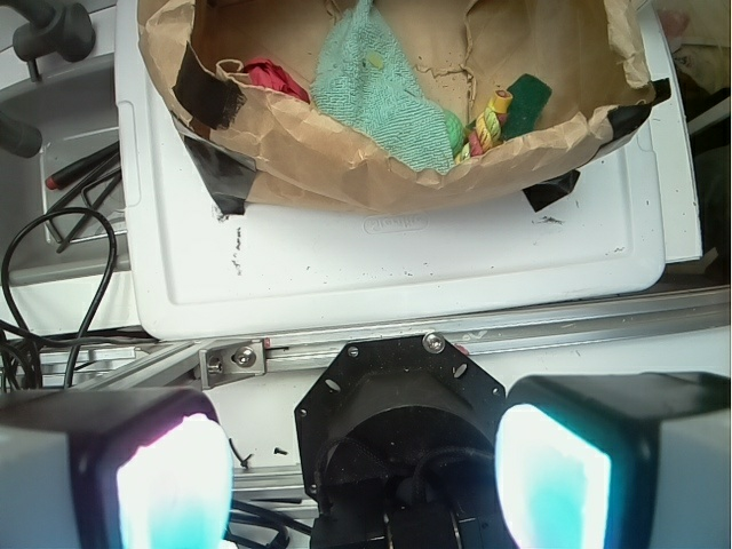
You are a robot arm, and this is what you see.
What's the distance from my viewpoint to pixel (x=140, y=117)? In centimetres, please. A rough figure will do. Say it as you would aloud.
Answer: twenty-nine centimetres
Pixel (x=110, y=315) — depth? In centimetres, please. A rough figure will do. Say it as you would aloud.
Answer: thirty centimetres
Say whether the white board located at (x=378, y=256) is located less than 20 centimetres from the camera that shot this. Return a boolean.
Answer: false
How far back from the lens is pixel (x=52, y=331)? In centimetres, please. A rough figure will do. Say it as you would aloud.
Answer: thirty centimetres
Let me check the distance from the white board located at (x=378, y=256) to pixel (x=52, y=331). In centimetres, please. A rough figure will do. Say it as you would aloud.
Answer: twenty-eight centimetres
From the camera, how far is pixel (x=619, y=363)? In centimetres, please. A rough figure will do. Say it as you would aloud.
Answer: twenty-seven centimetres
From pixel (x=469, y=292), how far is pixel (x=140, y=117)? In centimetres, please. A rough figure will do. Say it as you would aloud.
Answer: twenty-nine centimetres
